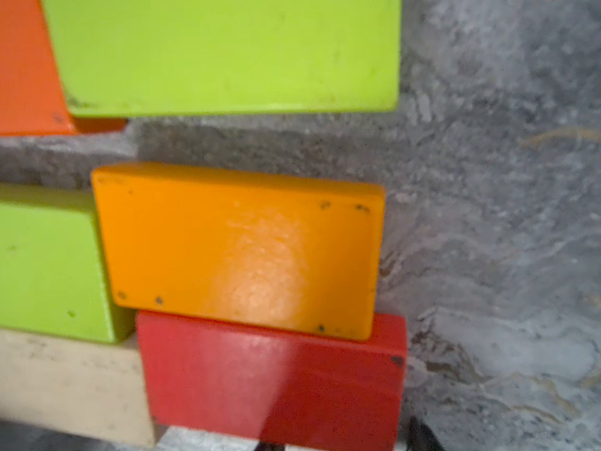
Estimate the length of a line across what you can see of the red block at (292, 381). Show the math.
Actual span: about 5.8 cm
Opposite edges: (144, 372), (402, 388)
Apparent span = sqrt((402 - 144)^2 + (388 - 372)^2) = 258 px
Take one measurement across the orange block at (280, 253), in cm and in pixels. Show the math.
Actual span: about 5.6 cm
Opposite edges: (102, 236), (377, 263)
Apparent span = sqrt((377 - 102)^2 + (263 - 236)^2) = 276 px
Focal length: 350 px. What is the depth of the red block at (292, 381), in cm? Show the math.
Depth = focal length * actual span / apparent span = 350 * 5.8 / 258 = 7.9 cm
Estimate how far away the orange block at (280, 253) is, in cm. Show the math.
Depth = focal length * actual span / apparent span = 350 * 5.6 / 276 = 7.1 cm
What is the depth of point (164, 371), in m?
0.078
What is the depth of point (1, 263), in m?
0.076
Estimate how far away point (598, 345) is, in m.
0.082
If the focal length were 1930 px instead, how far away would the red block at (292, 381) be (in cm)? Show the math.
Depth = focal length * actual span / apparent span = 1930 * 5.8 / 258 = 43.4 cm
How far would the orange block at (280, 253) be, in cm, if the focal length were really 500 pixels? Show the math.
Depth = focal length * actual span / apparent span = 500 * 5.6 / 276 = 10.1 cm
